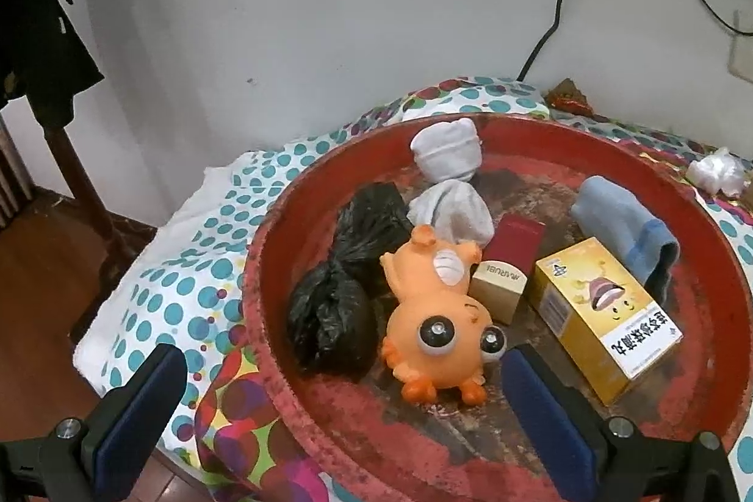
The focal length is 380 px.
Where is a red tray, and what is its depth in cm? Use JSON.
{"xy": [459, 475], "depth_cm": 13.7}
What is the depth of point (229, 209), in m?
0.570
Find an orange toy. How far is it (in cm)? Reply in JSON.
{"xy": [438, 343], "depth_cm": 14.3}
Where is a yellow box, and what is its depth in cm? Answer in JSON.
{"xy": [601, 315], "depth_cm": 15.3}
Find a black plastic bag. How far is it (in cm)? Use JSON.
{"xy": [333, 329], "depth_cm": 16.2}
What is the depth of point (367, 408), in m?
0.169
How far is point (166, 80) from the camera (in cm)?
70.1
